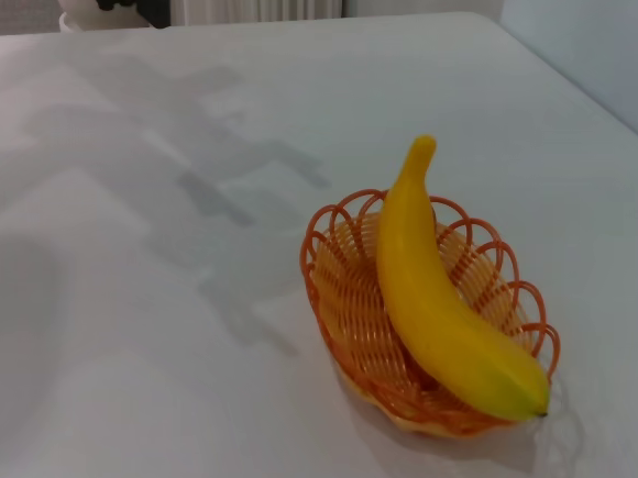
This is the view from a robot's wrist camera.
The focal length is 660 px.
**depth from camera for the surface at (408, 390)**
34.4 cm

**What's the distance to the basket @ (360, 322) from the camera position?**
37.4 cm

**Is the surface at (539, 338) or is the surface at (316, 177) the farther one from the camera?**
The surface at (316, 177)

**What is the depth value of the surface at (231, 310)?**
39.6 cm

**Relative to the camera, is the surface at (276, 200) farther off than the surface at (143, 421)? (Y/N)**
Y

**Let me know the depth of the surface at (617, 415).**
34.7 cm

